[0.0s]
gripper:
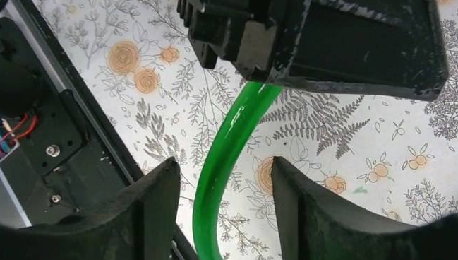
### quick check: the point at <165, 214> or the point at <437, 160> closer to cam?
the point at <165, 214>

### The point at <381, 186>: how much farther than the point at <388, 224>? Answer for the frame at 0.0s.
0.218 meters

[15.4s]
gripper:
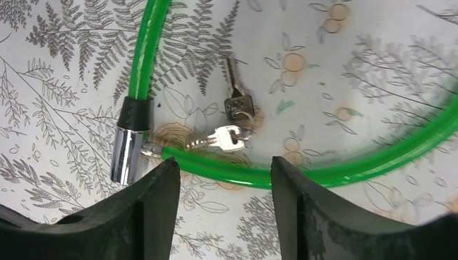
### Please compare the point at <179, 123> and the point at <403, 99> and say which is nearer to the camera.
the point at <403, 99>

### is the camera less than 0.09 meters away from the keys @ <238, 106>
no

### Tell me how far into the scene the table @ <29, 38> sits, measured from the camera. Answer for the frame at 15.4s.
0.219 meters

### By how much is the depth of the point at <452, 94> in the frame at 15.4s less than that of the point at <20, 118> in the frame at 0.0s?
0.178 meters

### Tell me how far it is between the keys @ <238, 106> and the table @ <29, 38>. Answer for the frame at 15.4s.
0.162 meters

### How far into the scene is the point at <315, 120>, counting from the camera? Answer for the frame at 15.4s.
0.188 meters

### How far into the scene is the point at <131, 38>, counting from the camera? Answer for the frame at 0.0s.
0.346 meters

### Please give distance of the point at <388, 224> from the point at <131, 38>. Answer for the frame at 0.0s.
0.338 meters

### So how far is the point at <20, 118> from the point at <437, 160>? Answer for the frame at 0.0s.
0.439 meters

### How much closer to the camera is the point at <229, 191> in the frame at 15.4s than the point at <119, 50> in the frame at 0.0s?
0.136 meters

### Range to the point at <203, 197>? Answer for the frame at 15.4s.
0.218 meters

